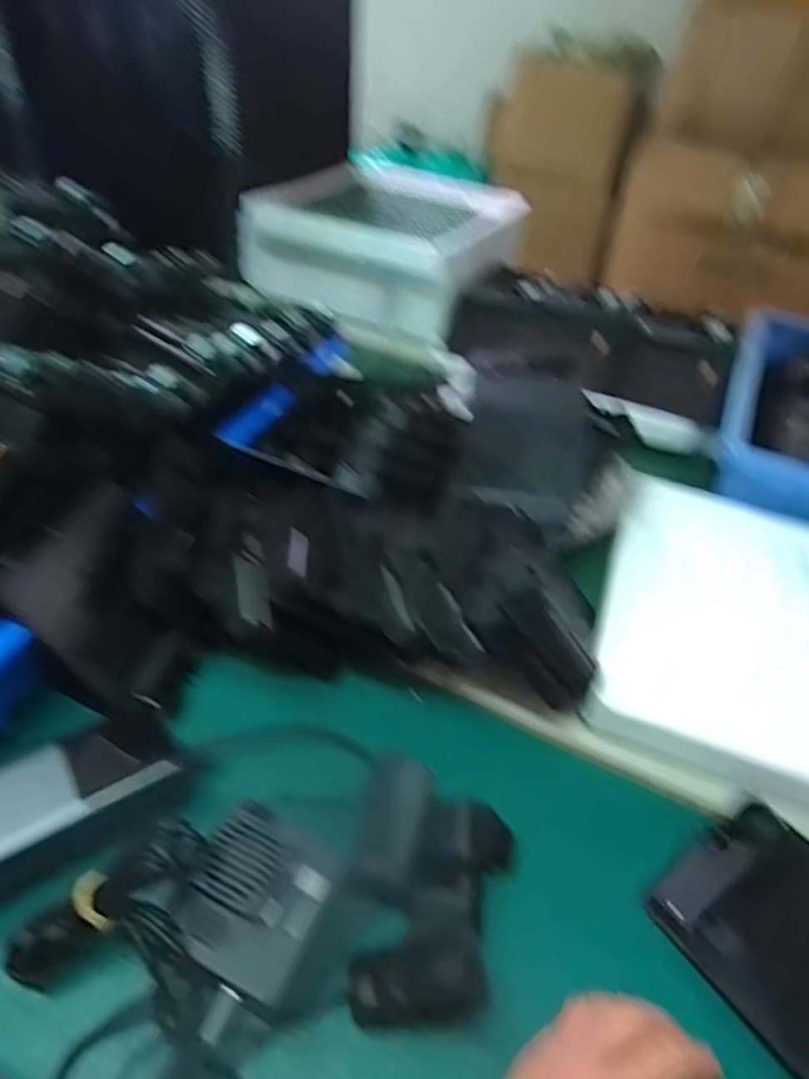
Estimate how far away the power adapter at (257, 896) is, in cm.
33.0
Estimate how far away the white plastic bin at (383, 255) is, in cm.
94.8
